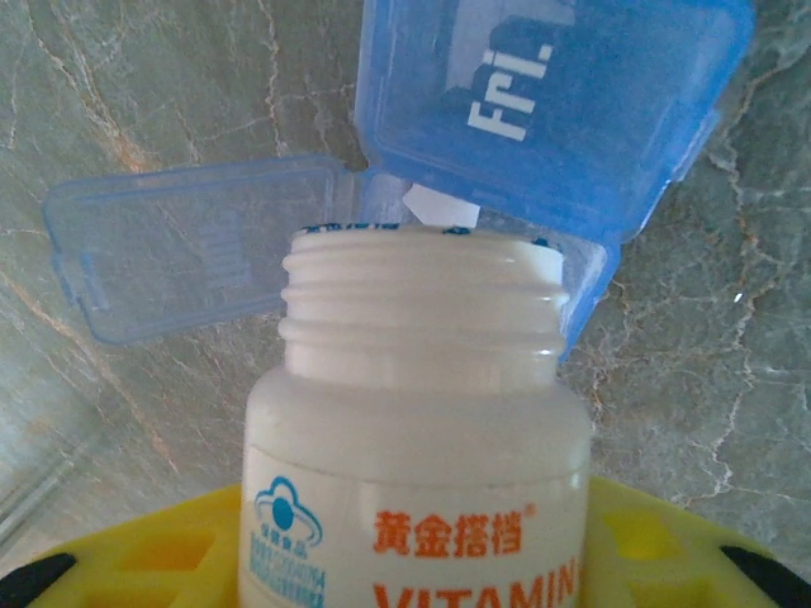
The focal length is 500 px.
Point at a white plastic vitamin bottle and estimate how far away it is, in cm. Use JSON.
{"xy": [415, 478], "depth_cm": 5.3}
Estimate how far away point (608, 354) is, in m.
0.105
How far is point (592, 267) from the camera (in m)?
0.090
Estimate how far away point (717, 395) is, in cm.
10.1
